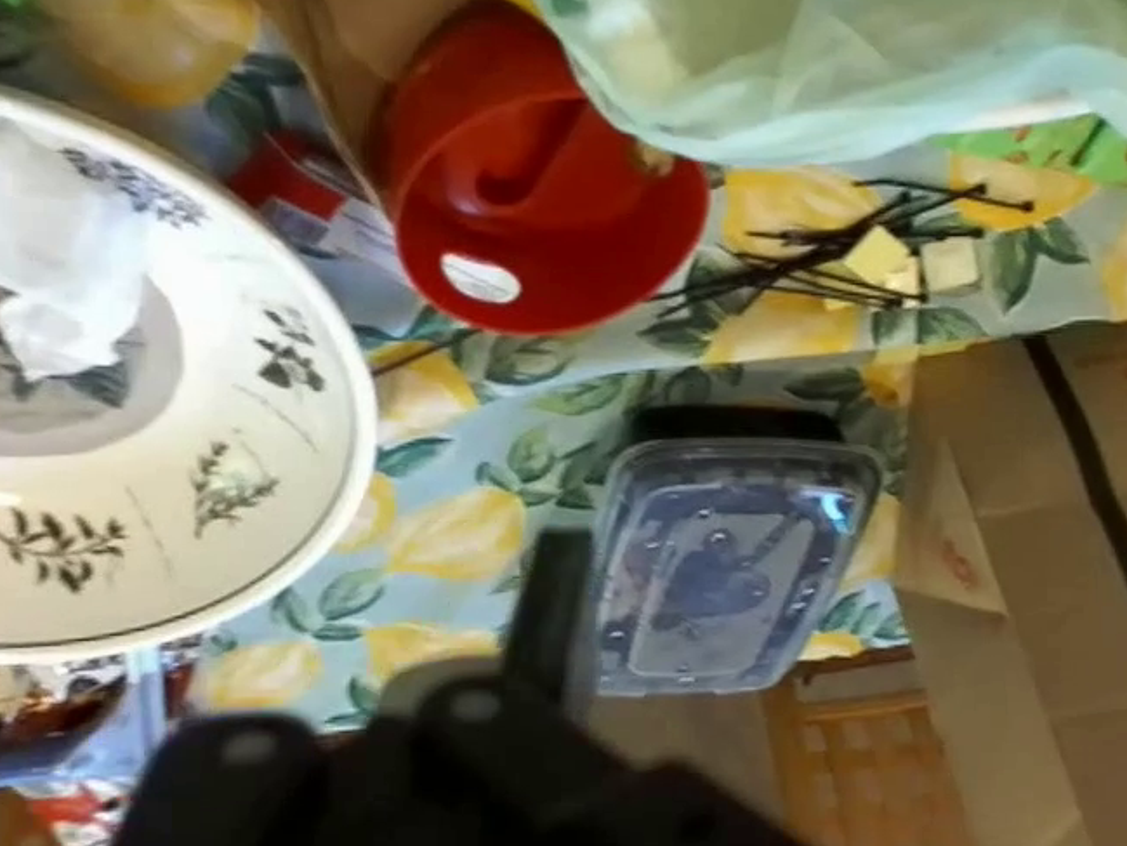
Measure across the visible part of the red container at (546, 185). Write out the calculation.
Actual size ≈ 13.0 cm
Edges: (394, 83), (641, 301)
Size in the image = √((641 − 394)² + (301 − 83)²) = 329 px
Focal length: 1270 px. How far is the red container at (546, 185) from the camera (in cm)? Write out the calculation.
Distance = focal length × actual size / size in the image = 1270 × 13.0 / 329 = 50.2 cm
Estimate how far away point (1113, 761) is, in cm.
53.8
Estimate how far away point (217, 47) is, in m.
0.47
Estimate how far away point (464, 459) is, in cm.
66.6
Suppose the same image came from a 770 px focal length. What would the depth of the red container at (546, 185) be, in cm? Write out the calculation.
Distance = focal length × actual size / size in the image = 770 × 13.0 / 329 = 30.4 cm
